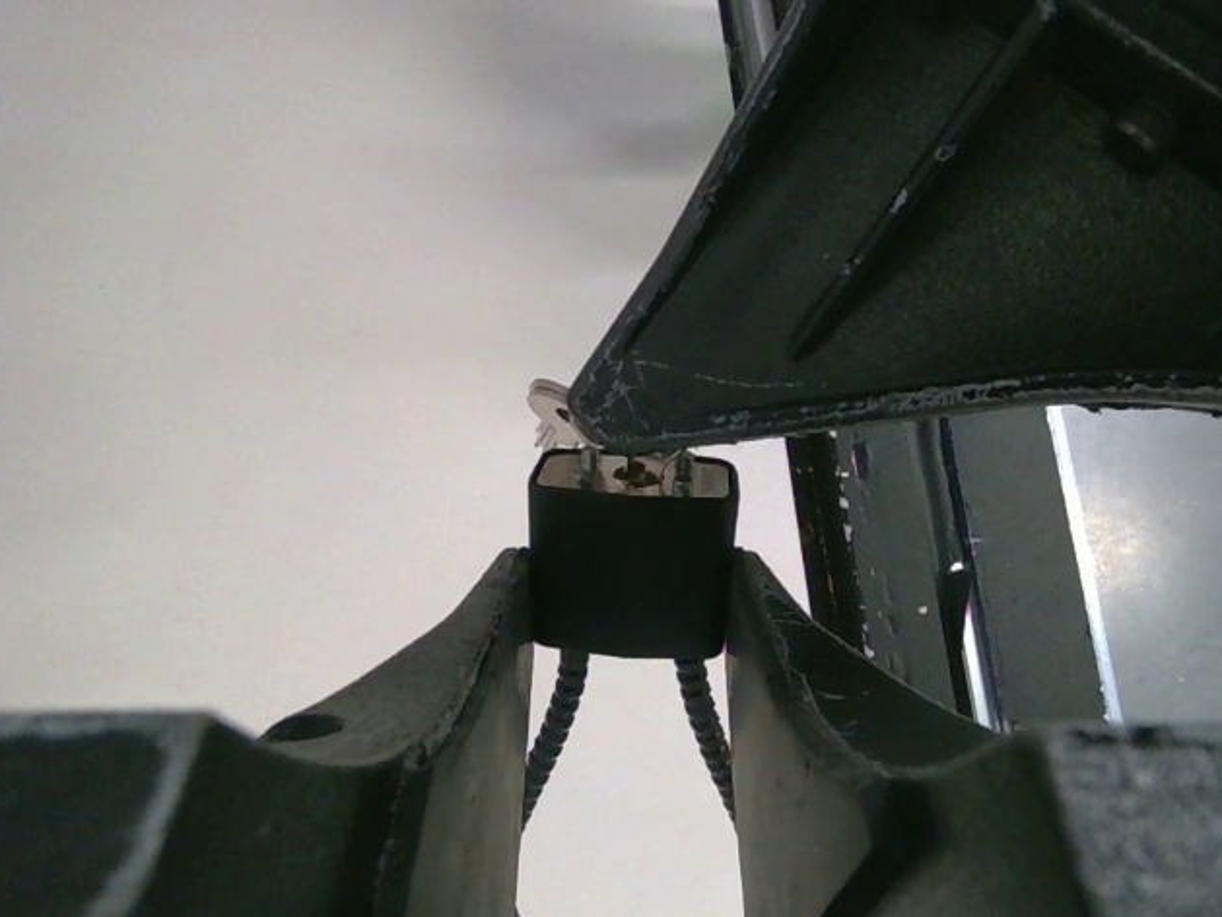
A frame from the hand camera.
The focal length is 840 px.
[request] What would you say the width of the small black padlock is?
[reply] About 32 mm
